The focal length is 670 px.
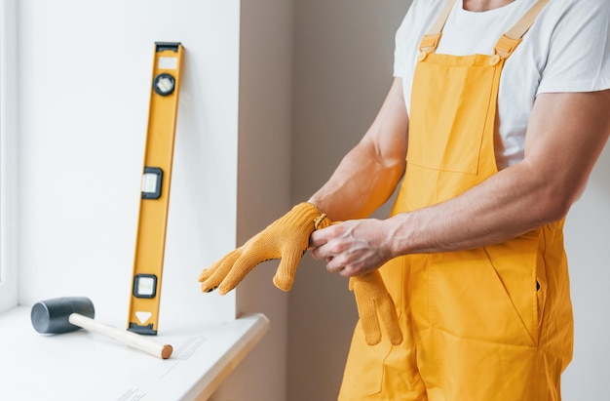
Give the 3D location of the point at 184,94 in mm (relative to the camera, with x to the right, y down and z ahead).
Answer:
(-282, -249, 1578)

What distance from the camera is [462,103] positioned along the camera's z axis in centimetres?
125

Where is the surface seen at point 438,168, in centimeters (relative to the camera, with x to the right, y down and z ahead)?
(25, -6, 128)

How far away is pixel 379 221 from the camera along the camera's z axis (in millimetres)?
1236

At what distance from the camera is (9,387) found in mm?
1246

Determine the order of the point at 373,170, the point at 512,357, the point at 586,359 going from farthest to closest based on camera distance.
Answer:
the point at 586,359, the point at 373,170, the point at 512,357

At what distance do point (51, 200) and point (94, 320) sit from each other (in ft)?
1.28

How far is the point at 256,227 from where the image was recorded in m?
1.75

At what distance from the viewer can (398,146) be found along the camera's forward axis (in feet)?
4.84

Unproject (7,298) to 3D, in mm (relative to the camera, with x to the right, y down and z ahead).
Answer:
(-762, 249, 1723)

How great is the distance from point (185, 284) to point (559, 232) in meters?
0.86

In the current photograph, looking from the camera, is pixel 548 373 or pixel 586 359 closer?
pixel 548 373

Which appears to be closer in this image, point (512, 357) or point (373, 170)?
point (512, 357)

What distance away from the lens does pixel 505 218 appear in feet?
3.76

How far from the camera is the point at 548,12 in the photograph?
1.17 m

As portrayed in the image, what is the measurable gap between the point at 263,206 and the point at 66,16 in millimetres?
678

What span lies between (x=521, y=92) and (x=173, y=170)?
2.69ft

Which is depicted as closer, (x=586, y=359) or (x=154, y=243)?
(x=154, y=243)

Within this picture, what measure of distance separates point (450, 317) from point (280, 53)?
94 cm

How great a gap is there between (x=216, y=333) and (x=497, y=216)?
71cm

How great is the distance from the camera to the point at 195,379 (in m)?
1.27

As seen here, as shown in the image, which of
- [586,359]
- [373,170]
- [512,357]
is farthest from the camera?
[586,359]

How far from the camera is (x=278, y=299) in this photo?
197 centimetres
